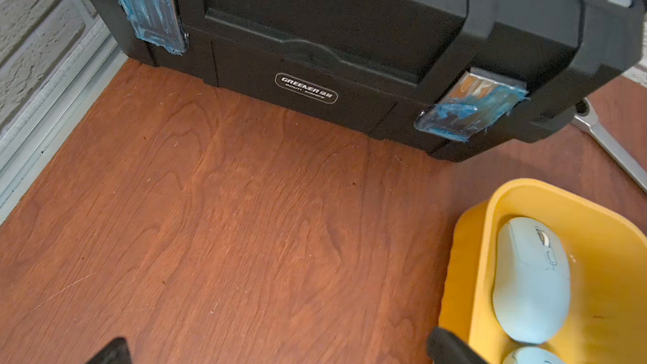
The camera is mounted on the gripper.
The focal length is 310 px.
- the yellow box at (617, 248) left/right of gripper: Right.
- gripper approach offset of the yellow box at (617, 248): 6.3 inches.
